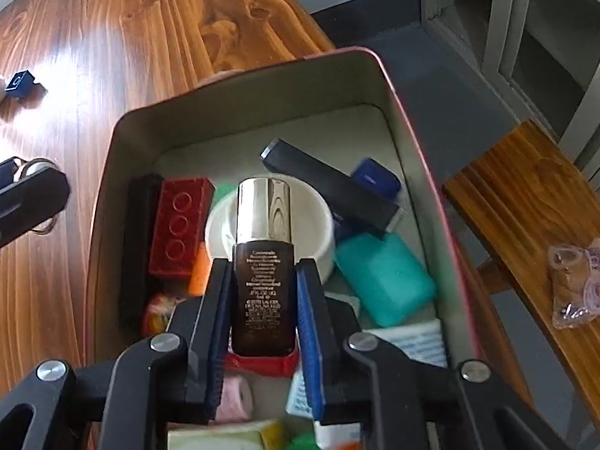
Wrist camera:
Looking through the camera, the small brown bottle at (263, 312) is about 10.7 centimetres away.
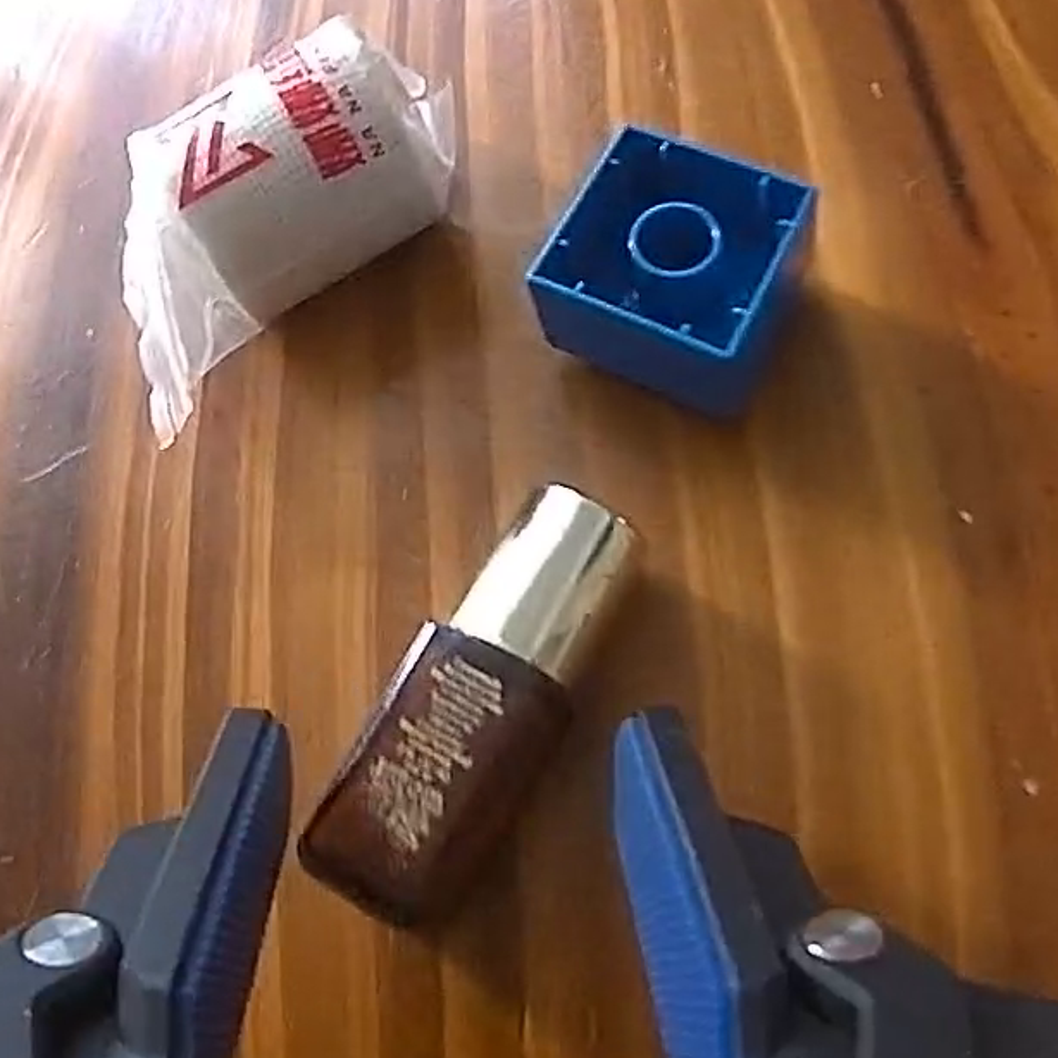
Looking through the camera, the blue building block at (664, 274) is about 14.3 centimetres away.
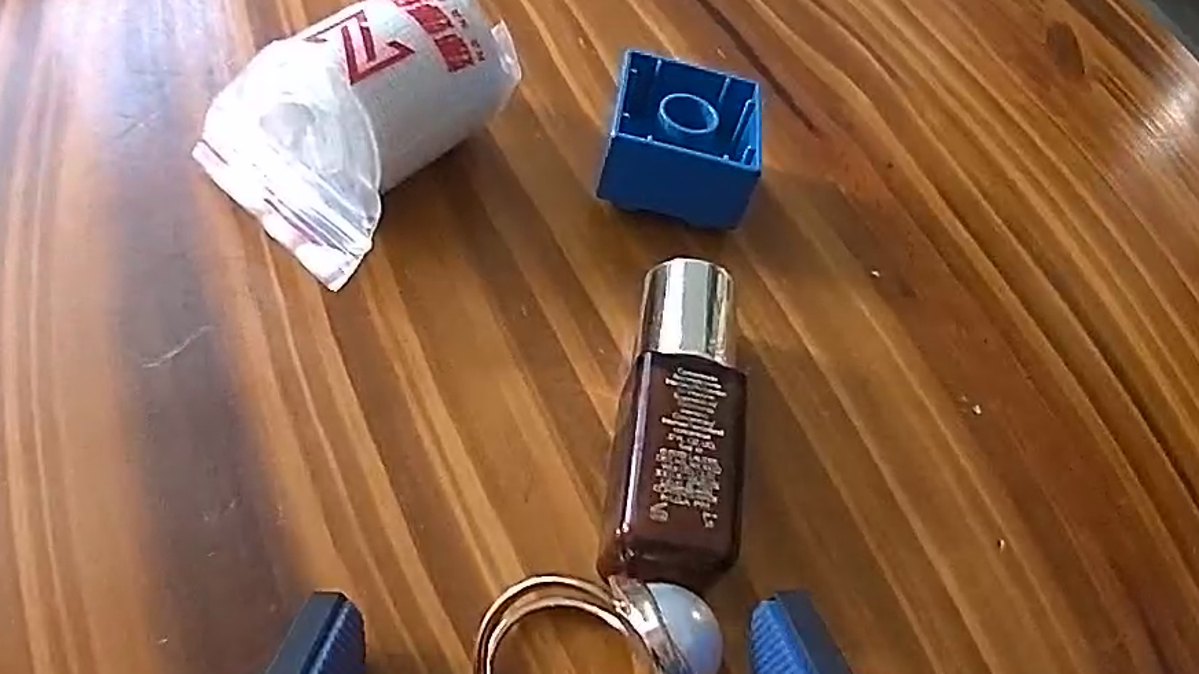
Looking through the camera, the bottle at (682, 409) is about 13.6 centimetres away.
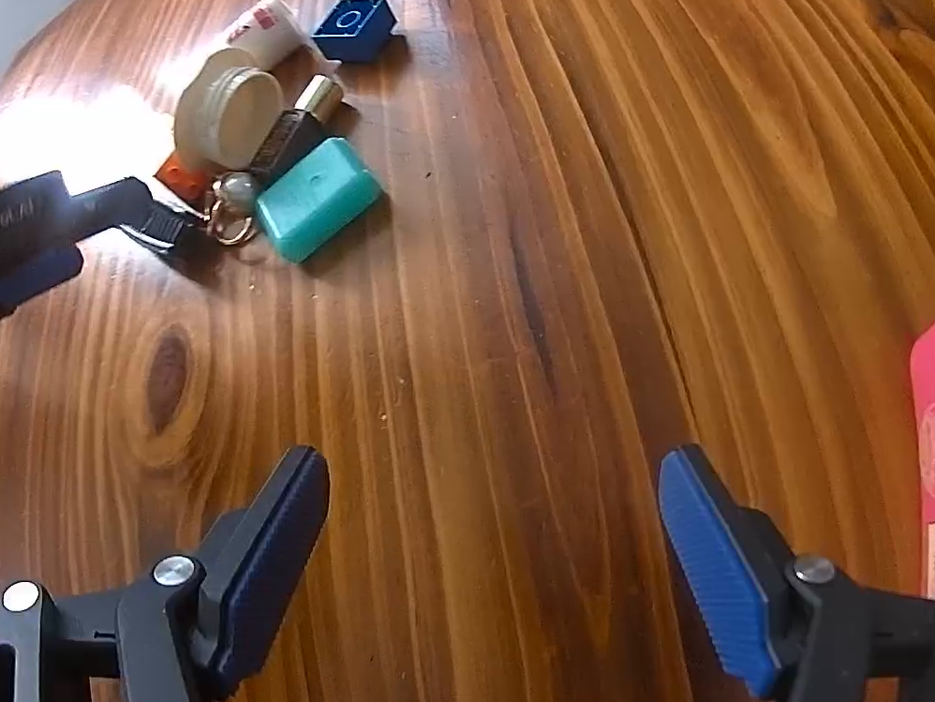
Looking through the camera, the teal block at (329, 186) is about 22.8 centimetres away.
